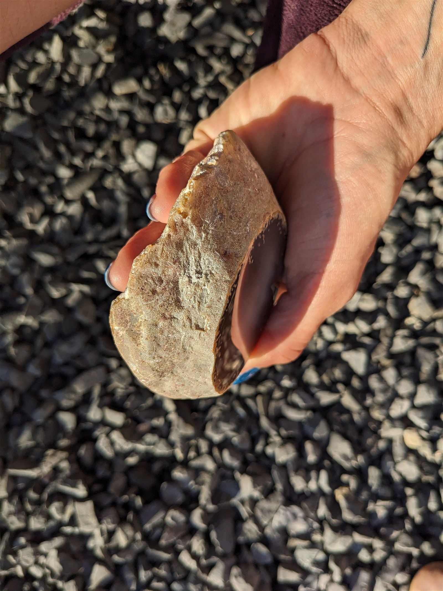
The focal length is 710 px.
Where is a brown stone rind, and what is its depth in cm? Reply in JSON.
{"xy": [194, 273], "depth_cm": 27.8}
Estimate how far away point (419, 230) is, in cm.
39.9
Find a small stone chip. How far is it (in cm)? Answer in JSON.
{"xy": [341, 451], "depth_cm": 37.1}
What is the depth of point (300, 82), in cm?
35.7
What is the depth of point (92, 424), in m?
0.369
